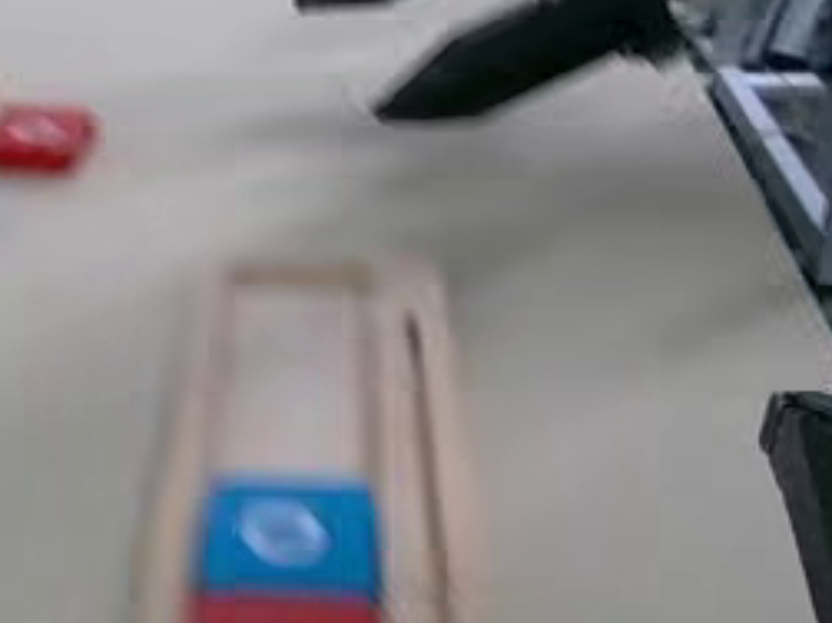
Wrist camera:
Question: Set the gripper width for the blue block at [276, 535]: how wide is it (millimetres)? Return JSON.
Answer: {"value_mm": 31}

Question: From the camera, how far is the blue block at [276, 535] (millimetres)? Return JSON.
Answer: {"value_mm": 233}

